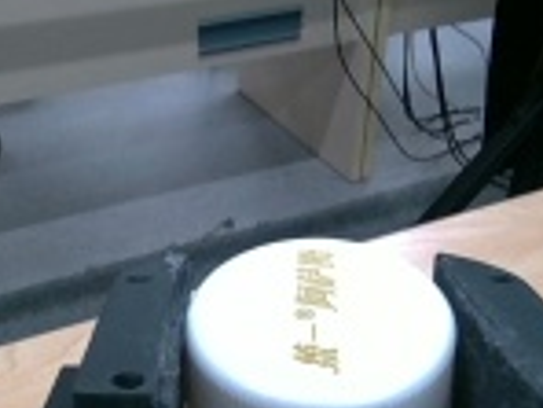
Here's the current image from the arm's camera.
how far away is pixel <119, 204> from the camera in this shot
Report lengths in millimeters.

about 1685 mm

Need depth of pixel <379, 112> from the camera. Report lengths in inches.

about 68.8 in

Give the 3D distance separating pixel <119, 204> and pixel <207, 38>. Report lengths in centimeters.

about 42.2 cm

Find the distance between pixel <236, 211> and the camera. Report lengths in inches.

about 66.1 in

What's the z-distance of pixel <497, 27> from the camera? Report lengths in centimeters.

about 148.2 cm

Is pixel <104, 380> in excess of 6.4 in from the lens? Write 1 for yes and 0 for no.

0

